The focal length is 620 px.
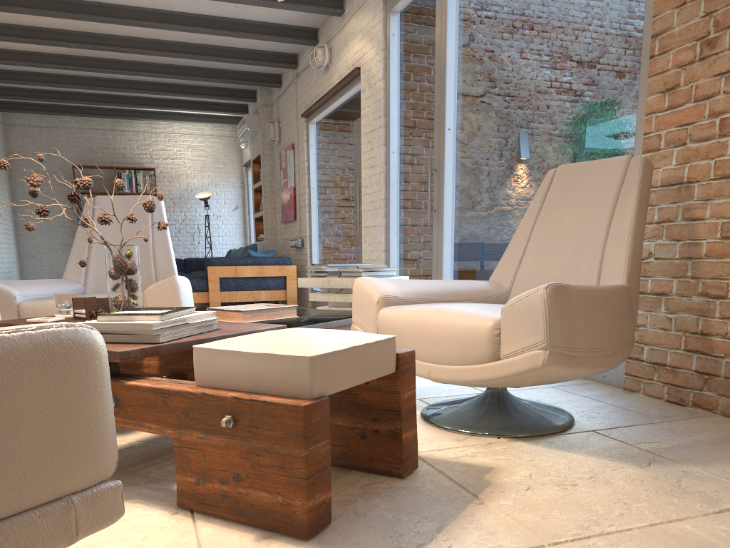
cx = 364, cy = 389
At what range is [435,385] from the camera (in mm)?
3028

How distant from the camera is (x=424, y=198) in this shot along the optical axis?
485 cm

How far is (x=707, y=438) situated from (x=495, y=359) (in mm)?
825

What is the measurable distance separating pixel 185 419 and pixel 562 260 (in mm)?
1688

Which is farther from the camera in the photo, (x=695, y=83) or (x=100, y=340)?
(x=695, y=83)

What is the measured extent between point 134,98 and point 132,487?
9452 mm

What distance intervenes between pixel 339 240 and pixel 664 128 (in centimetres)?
466

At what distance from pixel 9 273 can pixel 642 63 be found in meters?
9.81

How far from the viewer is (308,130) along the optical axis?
7.50m

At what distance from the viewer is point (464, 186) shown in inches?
168

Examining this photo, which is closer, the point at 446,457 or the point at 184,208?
the point at 446,457

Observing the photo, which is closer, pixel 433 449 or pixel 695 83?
pixel 433 449

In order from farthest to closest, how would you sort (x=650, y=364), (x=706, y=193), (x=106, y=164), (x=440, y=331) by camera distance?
(x=106, y=164), (x=650, y=364), (x=706, y=193), (x=440, y=331)

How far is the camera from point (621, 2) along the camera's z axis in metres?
2.82

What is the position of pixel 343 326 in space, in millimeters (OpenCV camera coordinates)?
(-98, -297, 2907)

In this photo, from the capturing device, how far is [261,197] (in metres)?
9.99

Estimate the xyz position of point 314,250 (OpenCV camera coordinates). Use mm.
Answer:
(-637, -1747, 7769)

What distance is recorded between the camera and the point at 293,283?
766cm

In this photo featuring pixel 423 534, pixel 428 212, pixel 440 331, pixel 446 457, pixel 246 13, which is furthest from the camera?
pixel 246 13

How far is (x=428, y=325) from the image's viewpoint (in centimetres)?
213

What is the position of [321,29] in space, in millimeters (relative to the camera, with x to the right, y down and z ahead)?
(-467, -3834, 6619)

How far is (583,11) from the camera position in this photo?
3054 millimetres

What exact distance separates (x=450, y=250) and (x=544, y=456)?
2.85m
